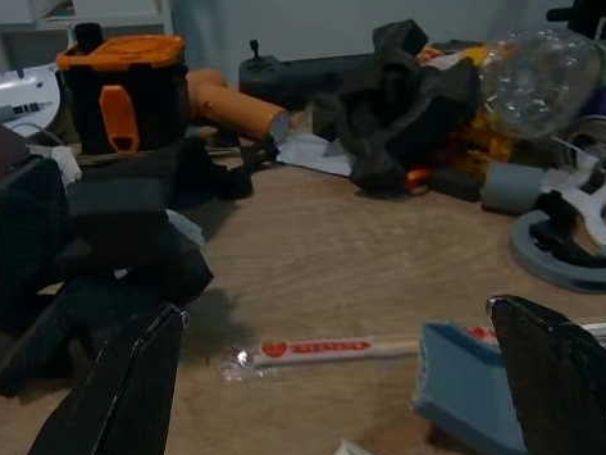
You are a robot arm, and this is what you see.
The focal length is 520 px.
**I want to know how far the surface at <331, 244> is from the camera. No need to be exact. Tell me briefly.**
29 cm from the camera.

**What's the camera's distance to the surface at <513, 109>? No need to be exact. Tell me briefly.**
The surface at <513, 109> sits about 30 cm away.

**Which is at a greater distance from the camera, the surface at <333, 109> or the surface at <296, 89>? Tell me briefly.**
The surface at <296, 89> is further.

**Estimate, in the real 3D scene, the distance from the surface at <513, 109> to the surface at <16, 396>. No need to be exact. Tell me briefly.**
Looks like 29 cm.

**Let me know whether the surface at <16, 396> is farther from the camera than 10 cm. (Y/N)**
Y

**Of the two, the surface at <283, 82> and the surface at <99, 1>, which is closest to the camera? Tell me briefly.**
Looks like the surface at <283, 82>.

